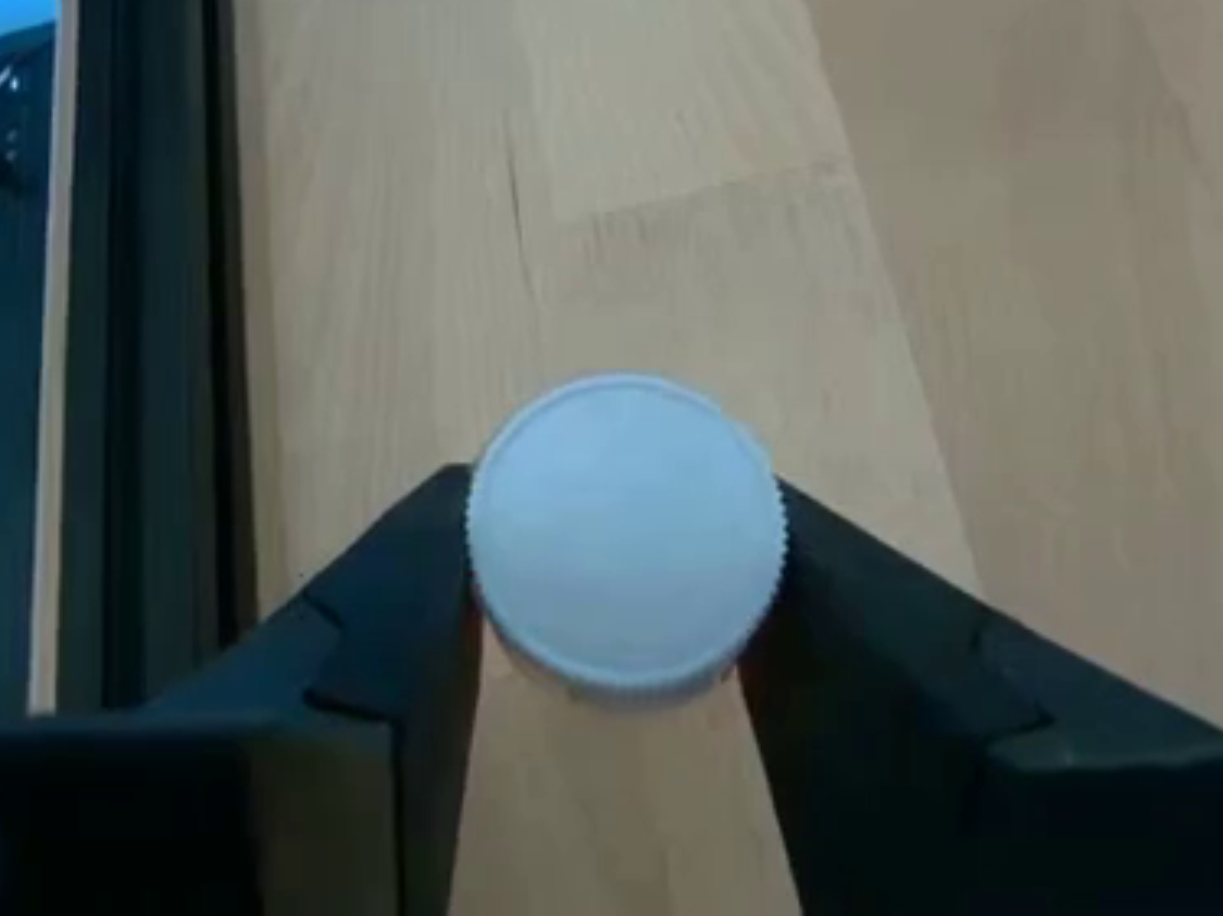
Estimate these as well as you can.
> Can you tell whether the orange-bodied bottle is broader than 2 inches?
no
